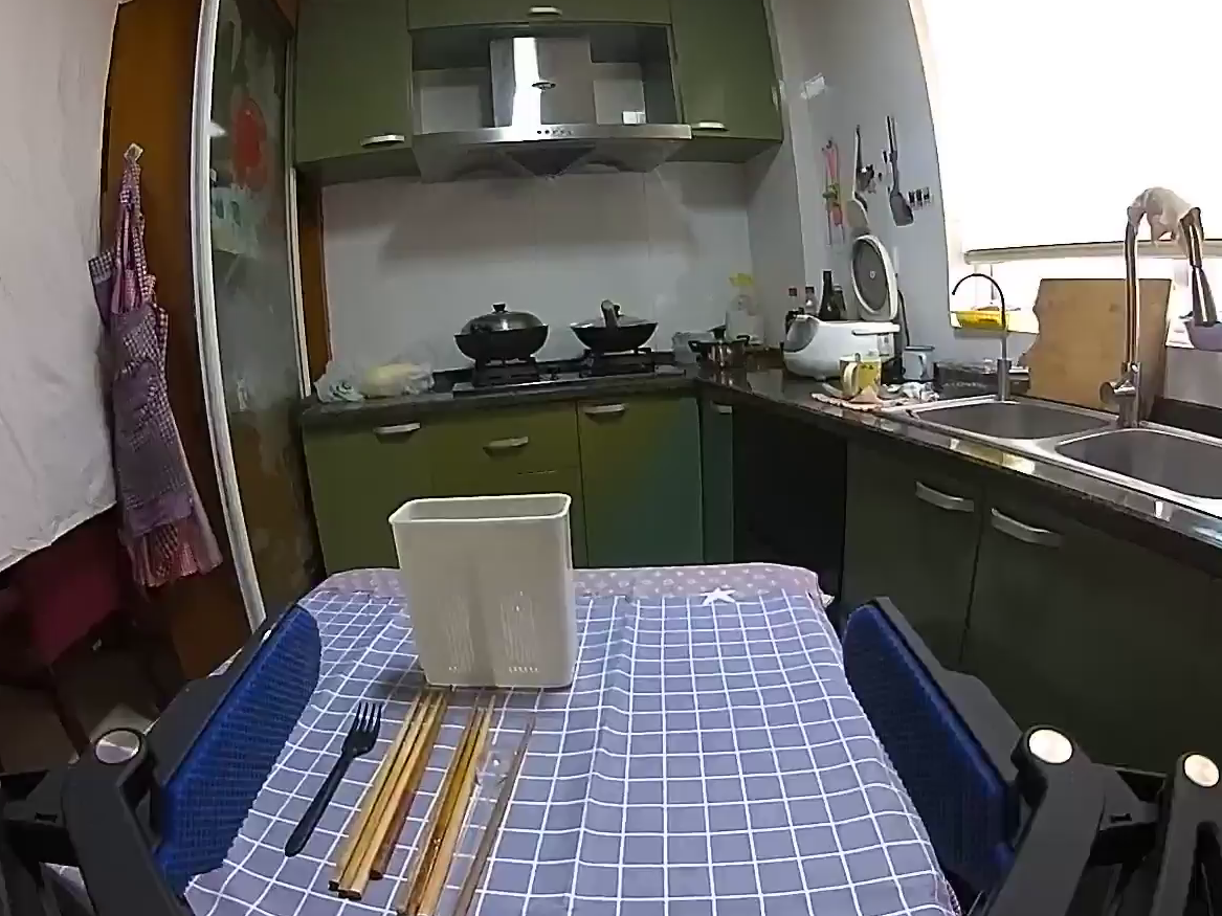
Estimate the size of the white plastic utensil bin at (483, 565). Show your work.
Physical span ~ 16.4 cm
Edges: (480, 497), (487, 685)
Apparent span = sqrt((487 - 480)**2 + (685 - 497)**2) = 188 px
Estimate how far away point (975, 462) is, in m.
0.800
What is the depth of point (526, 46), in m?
2.010
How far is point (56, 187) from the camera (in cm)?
99.0
